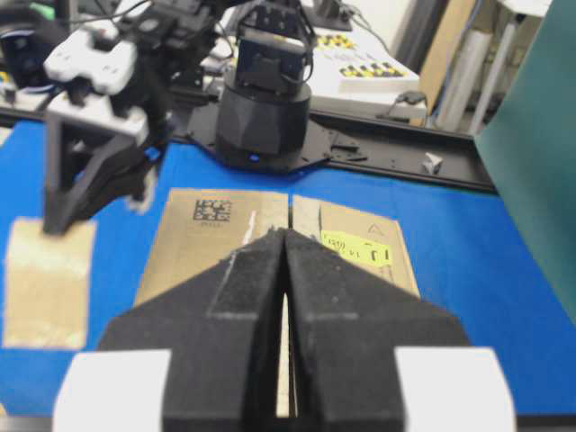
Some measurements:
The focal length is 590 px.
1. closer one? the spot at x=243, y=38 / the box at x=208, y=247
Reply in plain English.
Between the box at x=208, y=247 and the spot at x=243, y=38, the nearer to the camera turns out to be the box at x=208, y=247.
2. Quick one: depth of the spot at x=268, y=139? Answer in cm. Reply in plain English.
The spot at x=268, y=139 lies at roughly 78.7 cm from the camera.
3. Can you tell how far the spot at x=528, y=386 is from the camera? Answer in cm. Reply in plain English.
The spot at x=528, y=386 lies at roughly 55.7 cm from the camera.
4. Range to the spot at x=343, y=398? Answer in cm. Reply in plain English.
From where the picture was taken, the spot at x=343, y=398 is about 7.6 cm away.
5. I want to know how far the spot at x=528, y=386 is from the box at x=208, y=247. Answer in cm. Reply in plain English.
distance from the spot at x=528, y=386 to the box at x=208, y=247 is roughly 33.8 cm
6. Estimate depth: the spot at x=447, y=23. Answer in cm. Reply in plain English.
Measured from the camera, the spot at x=447, y=23 is 260.2 cm away.
